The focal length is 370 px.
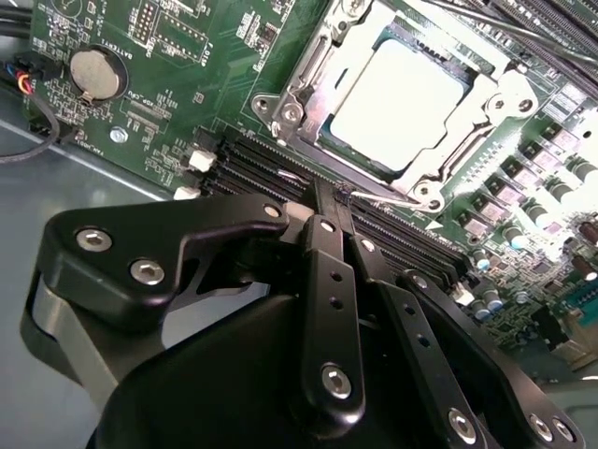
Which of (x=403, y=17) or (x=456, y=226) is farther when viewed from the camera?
(x=456, y=226)

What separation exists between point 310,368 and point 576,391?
18.5cm

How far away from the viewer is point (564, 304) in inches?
8.22

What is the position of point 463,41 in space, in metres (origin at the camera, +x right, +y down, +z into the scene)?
(0.063, -0.069, 0.139)

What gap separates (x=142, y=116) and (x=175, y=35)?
0.039 m

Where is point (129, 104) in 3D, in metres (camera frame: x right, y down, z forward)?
(-0.075, -0.053, 0.163)

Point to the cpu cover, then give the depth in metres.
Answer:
[491, 99], 0.145 metres

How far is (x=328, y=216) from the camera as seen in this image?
0.130 meters

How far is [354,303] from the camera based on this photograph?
0.283 feet

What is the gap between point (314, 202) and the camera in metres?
0.140

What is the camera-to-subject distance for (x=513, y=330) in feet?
0.738

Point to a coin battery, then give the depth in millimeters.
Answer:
(95, 72), 151 millimeters

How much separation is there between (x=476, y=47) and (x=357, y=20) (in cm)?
4.7

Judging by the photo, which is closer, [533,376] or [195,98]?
[195,98]

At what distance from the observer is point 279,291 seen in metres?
0.108

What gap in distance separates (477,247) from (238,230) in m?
0.147

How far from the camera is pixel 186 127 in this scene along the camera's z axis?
16.7cm

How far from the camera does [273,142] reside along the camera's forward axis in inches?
6.62

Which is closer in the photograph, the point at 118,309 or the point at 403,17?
the point at 118,309

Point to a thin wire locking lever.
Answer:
[392,199]
